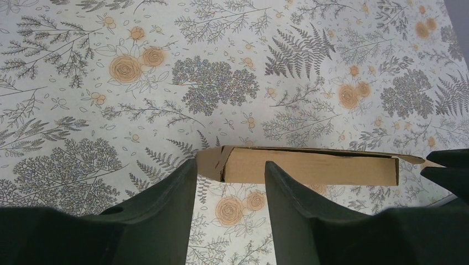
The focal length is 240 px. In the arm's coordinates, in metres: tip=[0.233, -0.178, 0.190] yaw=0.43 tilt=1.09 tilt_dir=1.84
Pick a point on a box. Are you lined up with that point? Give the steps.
Box: pixel (228, 163)
Where the gripper would land if lowered straight down: (207, 170)
Offset right in the image ≈ 0.011 m
Offset up in the image ≈ 0.006 m
Image right, in the arm's axes = (cos(yaw), sin(yaw)) = (cos(0.43), sin(0.43)) = (0.909, 0.417)
Image up, in the arm's axes = (-sin(yaw), cos(yaw)) = (-0.417, 0.909)
Move = offset right · image right + offset up · image up = 0.011 · (0.909, 0.417) + 0.006 · (-0.417, 0.909) = (0.007, 0.010) m
Target = tip + move = (0.233, -0.178) + (0.007, 0.010) = (0.240, -0.168) m
Length of the move = √(0.007² + 0.010²) = 0.012 m
Lined up (within 0.02 m)? 0.012 < 0.02, so yes
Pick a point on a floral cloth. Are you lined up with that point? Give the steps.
Floral cloth: pixel (144, 81)
Where the gripper would land if lowered straight down: (207, 170)
Offset right in the image ≈ -0.070 m
Offset up in the image ≈ 0.122 m
Image right, in the arm's axes = (cos(yaw), sin(yaw)) = (cos(0.43), sin(0.43)) = (0.909, 0.417)
Image up, in the arm's axes = (-sin(yaw), cos(yaw)) = (-0.417, 0.909)
Move = offset right · image right + offset up · image up = -0.070 · (0.909, 0.417) + 0.122 · (-0.417, 0.909) = (-0.115, 0.082) m
Target = tip + move = (0.233, -0.178) + (-0.115, 0.082) = (0.118, -0.096) m
Length of the move = √((-0.115)² + 0.082²) = 0.141 m
Lined up (within 0.02 m)? 0.141 ≥ 0.02, so no
